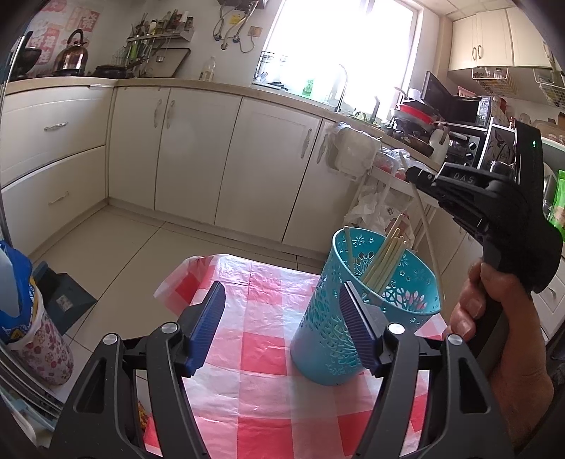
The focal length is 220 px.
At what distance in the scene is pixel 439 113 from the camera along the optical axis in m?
1.07

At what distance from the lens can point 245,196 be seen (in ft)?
3.46

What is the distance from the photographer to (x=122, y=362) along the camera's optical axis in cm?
5.3

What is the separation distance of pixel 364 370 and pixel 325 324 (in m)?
0.15

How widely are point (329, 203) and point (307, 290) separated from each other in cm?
75.6

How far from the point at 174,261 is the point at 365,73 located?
1768mm

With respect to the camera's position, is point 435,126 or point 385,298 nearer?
point 385,298

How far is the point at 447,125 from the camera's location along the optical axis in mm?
968

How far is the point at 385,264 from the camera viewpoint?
9.17 inches

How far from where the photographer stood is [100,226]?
886 mm

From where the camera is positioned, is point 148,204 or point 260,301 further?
point 148,204

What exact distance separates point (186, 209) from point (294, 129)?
0.69 meters

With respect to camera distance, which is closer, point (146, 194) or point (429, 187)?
point (429, 187)

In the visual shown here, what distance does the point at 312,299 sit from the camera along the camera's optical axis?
212 mm

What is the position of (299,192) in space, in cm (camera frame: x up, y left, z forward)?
(17.7, -9.2, 103.8)

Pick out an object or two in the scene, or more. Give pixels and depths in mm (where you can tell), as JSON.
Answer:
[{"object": "worktop", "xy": [254, 357], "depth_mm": 225}, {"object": "chopstick", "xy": [427, 232]}, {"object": "teal basket", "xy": [328, 339], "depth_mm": 178}]

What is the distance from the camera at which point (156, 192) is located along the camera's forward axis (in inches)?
40.78

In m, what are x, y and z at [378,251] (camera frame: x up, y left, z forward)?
(-0.027, -0.118, 0.243)
